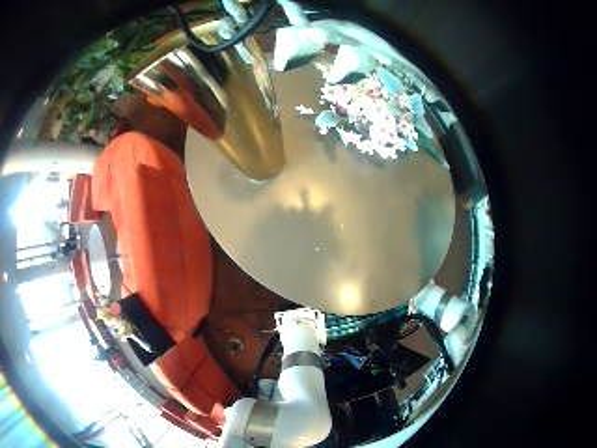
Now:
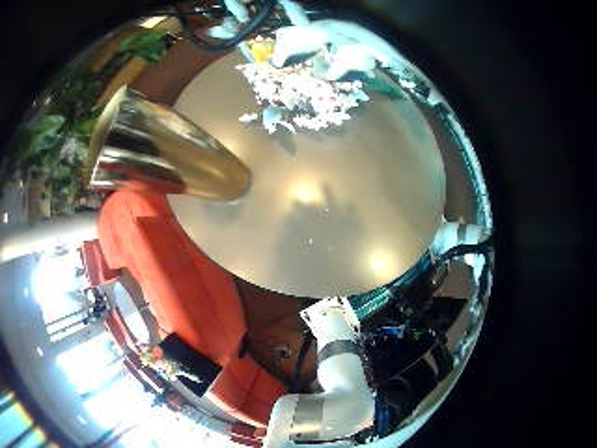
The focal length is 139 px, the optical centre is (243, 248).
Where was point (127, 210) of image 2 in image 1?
[132, 154]
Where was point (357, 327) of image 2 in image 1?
[322, 345]
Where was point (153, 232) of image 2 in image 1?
[151, 184]
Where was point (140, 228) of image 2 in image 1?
[139, 176]
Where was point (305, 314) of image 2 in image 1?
[279, 316]
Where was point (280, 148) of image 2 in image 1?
[321, 151]
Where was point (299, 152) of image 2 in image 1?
[337, 163]
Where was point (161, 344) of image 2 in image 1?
[120, 301]
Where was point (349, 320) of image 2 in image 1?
[318, 336]
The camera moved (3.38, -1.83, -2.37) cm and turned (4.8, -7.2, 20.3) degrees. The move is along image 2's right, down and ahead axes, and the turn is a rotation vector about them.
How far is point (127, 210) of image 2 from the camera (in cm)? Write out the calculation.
Same point in image 1: (132, 154)
Lens distortion: too large to triangulate
Estimated depth ≈ 111.3 cm
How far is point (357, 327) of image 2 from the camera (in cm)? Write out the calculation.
Same point in image 1: (322, 345)
Lens distortion: too large to triangulate
Estimated depth ≈ 30.2 cm
